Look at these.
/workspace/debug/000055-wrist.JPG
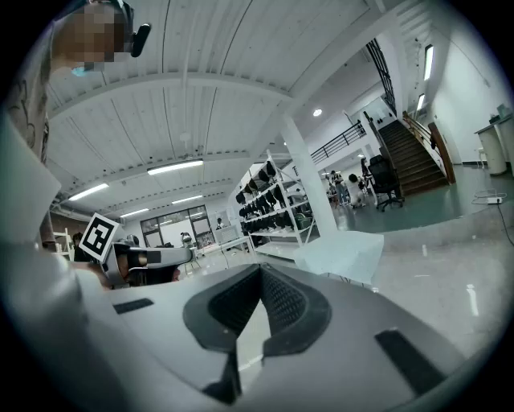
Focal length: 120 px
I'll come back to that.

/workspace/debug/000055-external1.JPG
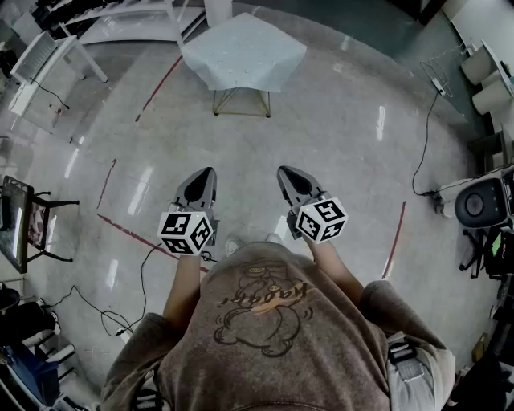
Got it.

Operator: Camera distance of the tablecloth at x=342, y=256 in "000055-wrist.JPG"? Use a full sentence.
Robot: From where the picture was taken, the tablecloth at x=342, y=256 in "000055-wrist.JPG" is about 0.65 meters away.
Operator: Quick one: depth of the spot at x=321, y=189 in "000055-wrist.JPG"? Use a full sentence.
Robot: The spot at x=321, y=189 in "000055-wrist.JPG" lies at roughly 1.86 meters from the camera.
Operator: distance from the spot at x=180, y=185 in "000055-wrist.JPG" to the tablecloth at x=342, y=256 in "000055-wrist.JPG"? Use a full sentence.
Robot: The real-world distance between the spot at x=180, y=185 in "000055-wrist.JPG" and the tablecloth at x=342, y=256 in "000055-wrist.JPG" is approximately 4.78 meters.
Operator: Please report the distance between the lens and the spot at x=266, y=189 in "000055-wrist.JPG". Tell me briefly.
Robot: The spot at x=266, y=189 in "000055-wrist.JPG" sits 2.14 meters from the camera.
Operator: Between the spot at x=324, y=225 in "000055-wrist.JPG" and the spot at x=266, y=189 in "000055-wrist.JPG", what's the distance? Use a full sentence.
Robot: The distance from the spot at x=324, y=225 in "000055-wrist.JPG" to the spot at x=266, y=189 in "000055-wrist.JPG" is 1.14 meters.
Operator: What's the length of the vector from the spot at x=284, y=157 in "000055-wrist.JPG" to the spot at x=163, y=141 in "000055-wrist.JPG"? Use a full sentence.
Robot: Going straight from the spot at x=284, y=157 in "000055-wrist.JPG" to the spot at x=163, y=141 in "000055-wrist.JPG" covers 2.37 meters.
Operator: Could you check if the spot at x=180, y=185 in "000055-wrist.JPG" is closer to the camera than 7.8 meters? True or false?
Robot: True
